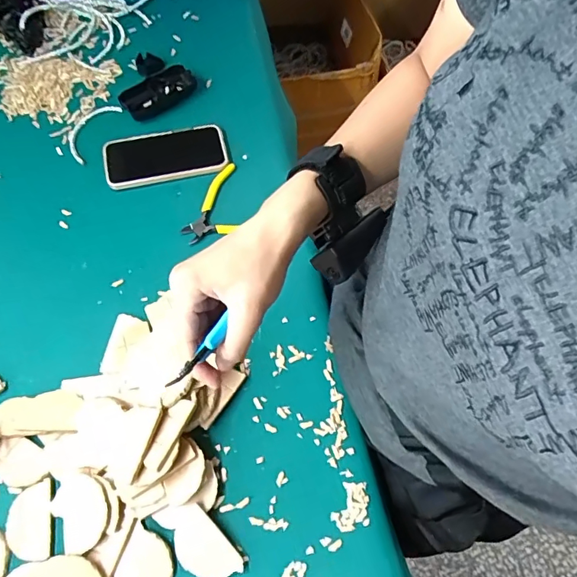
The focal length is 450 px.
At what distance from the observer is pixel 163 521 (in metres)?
0.431

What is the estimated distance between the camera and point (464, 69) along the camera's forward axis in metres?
0.202

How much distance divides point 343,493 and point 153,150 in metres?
0.500

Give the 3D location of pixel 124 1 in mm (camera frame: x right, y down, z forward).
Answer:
(-268, -469, 730)

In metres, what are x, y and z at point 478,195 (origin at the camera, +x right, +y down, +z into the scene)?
(0.081, -0.040, 0.193)

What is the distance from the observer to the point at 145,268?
56.0cm

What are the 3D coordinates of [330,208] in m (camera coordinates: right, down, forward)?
(0.031, -0.058, 0.327)

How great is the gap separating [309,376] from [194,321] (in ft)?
0.766

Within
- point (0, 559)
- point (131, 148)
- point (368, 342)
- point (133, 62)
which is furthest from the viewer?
point (133, 62)

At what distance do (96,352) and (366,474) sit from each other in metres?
0.323

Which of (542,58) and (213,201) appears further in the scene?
(213,201)

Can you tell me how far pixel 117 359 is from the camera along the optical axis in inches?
19.65

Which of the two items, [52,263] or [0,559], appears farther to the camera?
[52,263]

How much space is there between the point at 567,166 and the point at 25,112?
2.358ft

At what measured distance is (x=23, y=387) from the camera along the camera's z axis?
49.3cm

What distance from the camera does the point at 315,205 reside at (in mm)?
310

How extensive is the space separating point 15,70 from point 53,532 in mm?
645

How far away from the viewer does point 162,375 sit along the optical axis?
17.97 inches

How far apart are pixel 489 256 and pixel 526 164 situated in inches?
1.51

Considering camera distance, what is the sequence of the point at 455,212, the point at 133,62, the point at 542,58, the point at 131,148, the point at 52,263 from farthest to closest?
the point at 133,62
the point at 131,148
the point at 52,263
the point at 455,212
the point at 542,58

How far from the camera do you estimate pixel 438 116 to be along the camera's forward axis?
0.209 m

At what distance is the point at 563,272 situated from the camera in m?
0.169

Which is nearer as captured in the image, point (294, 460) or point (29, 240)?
point (294, 460)
